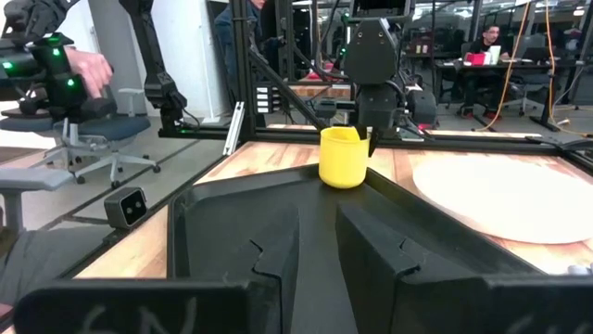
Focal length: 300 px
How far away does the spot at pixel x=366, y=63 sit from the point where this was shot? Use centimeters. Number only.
37.4
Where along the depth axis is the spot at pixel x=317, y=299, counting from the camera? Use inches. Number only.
11.8
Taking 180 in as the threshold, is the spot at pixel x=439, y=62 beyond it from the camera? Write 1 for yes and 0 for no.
0
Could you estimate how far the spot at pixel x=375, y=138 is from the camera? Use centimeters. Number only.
49.4
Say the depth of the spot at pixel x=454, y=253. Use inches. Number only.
13.9
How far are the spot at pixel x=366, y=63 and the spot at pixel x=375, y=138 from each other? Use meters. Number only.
0.152
